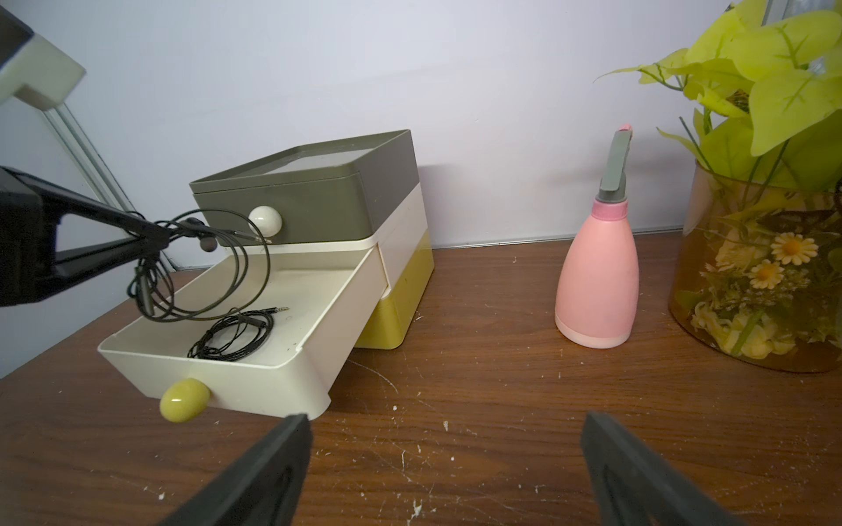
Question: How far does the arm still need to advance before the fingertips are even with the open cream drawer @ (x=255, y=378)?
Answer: Something like 9.5 cm.

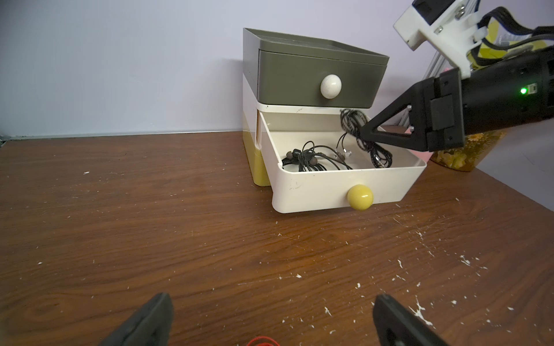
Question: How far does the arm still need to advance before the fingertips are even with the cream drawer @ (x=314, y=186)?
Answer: Something like 13.6 cm.

